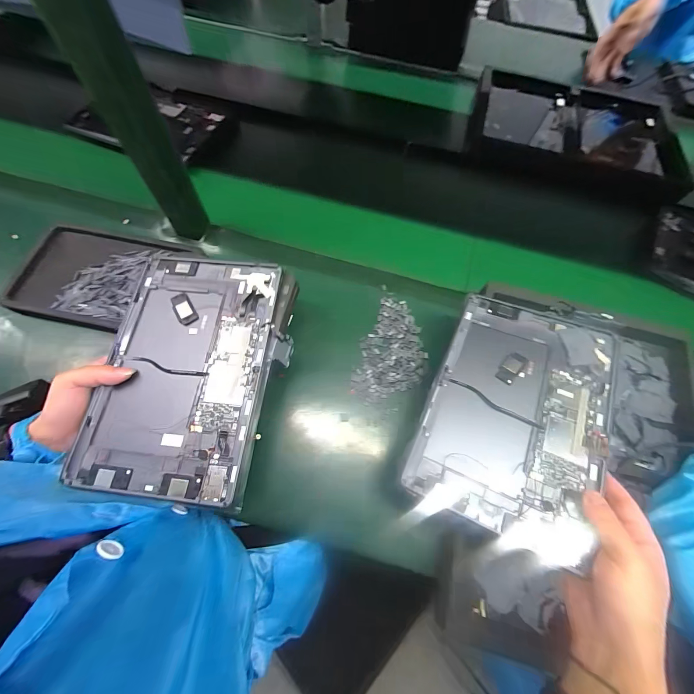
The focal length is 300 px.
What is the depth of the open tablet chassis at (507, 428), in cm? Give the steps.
Endpoints: (497, 295), (497, 533)
Real size ≈ 25.5 cm
Apparent size = 533 - 295 = 238 px
Distance = focal length * real size / apparent size = 300 * 25.5 / 238 = 32.1 cm
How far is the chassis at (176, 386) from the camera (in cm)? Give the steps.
Endpoints: (197, 259), (148, 497)
Real size ≈ 25.8 cm
Apparent size = sqrt((197 - 148)^2 + (497 - 259)^2) = 243 px
Distance = focal length * real size / apparent size = 300 * 25.8 / 243 = 31.9 cm
